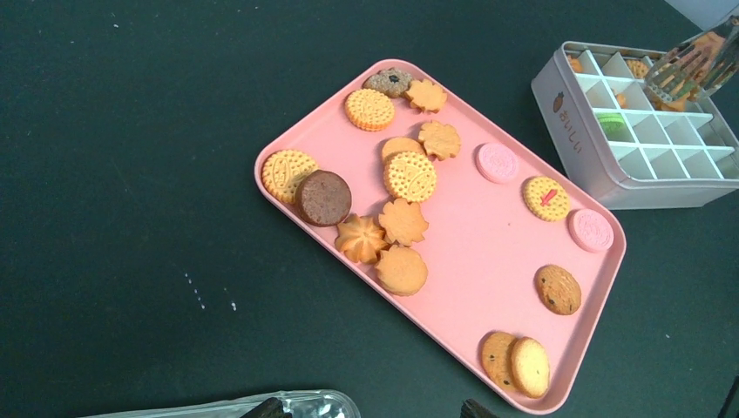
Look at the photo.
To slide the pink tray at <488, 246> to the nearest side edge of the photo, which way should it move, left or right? right
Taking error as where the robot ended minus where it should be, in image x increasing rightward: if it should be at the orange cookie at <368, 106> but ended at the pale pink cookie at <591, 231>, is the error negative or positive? positive
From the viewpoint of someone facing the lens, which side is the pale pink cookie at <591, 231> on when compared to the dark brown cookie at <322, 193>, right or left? left
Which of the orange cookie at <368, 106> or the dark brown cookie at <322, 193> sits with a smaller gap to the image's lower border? the dark brown cookie
